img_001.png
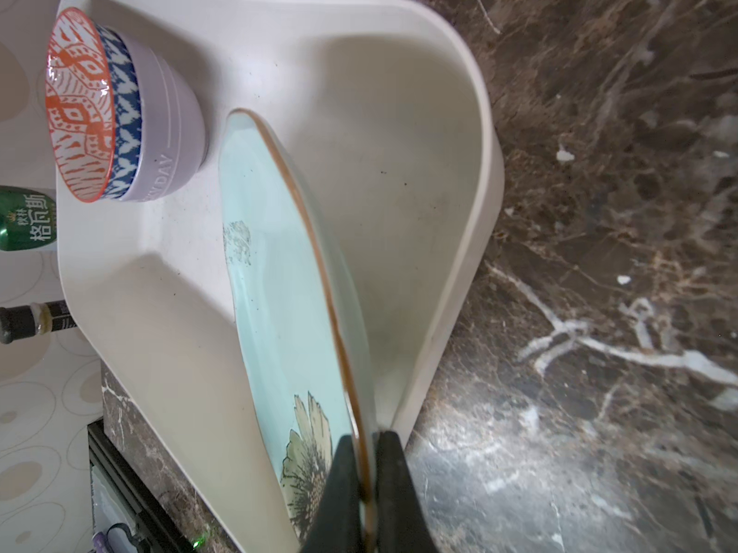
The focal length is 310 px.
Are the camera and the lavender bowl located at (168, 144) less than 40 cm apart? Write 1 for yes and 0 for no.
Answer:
1
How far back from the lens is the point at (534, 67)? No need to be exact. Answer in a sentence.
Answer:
In this image, the depth of the point at (534, 67) is roughly 14 cm.
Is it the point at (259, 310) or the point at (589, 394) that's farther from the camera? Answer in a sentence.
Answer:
Between the point at (259, 310) and the point at (589, 394), the greater distance from the camera belongs to the point at (259, 310).
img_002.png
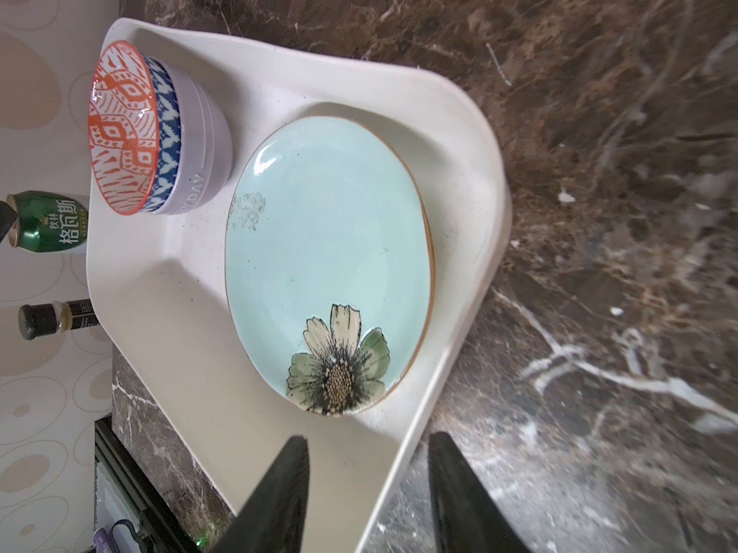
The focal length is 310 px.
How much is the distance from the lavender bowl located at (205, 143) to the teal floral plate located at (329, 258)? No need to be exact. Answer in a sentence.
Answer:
From the lavender bowl located at (205, 143) to the teal floral plate located at (329, 258) it is 13 cm.
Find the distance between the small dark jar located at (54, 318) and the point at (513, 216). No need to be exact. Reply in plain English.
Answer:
Straight-line distance, the small dark jar located at (54, 318) to the point at (513, 216): 53 cm.
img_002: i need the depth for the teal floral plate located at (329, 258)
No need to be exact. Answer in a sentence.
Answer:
The teal floral plate located at (329, 258) has a depth from the camera of 24 cm.
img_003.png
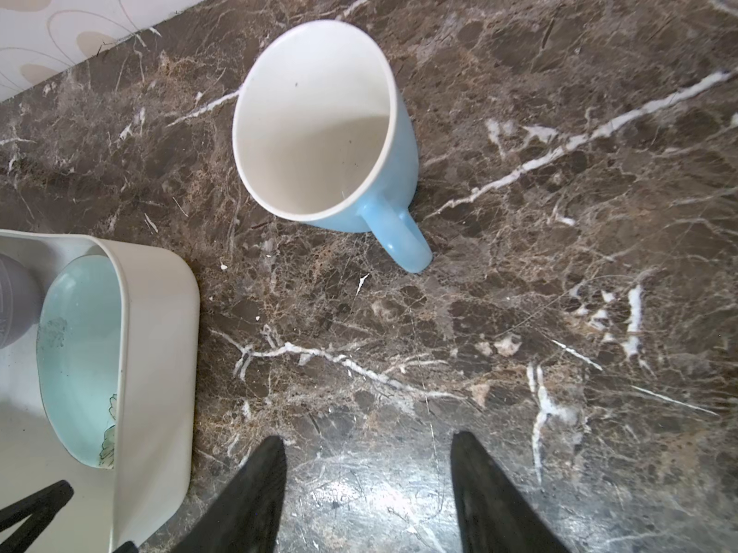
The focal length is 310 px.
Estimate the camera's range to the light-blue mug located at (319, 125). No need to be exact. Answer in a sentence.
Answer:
The camera is separated from the light-blue mug located at (319, 125) by 19 cm.
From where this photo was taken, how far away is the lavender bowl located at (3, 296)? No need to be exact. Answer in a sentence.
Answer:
Looking through the camera, the lavender bowl located at (3, 296) is about 32 cm away.
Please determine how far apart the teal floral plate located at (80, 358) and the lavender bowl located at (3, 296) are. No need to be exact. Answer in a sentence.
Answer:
The distance from the teal floral plate located at (80, 358) to the lavender bowl located at (3, 296) is 9 cm.
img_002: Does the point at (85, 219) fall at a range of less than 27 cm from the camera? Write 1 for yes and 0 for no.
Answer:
0
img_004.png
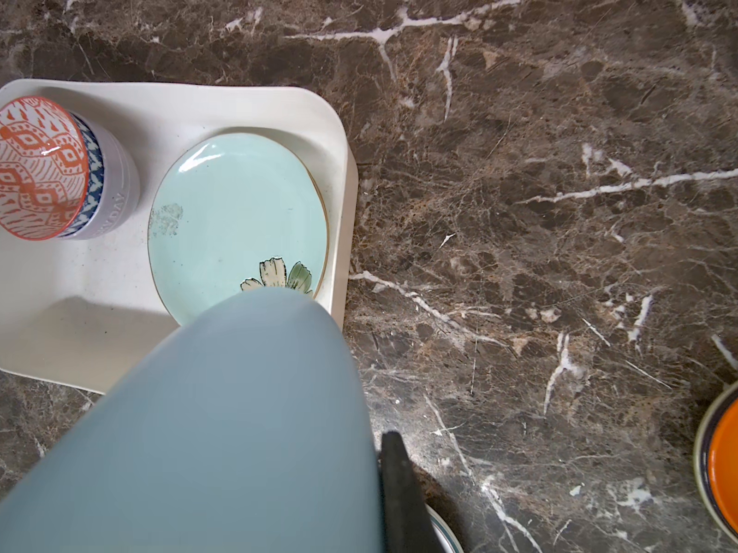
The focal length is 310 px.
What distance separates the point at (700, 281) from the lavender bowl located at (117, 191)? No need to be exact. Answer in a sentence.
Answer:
The distance of the point at (700, 281) from the lavender bowl located at (117, 191) is about 52 cm.
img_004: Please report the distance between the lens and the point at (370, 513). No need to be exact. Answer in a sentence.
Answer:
Along the camera's viewing axis, the point at (370, 513) is 6 cm out.
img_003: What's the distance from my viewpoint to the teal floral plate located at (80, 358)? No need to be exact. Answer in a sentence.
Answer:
The camera is separated from the teal floral plate located at (80, 358) by 34 cm.
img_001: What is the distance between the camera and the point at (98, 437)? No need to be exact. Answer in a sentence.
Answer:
The picture puts the point at (98, 437) at a depth of 55 cm.
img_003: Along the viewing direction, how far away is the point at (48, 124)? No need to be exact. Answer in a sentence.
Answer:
The depth at the point at (48, 124) is 38 cm.
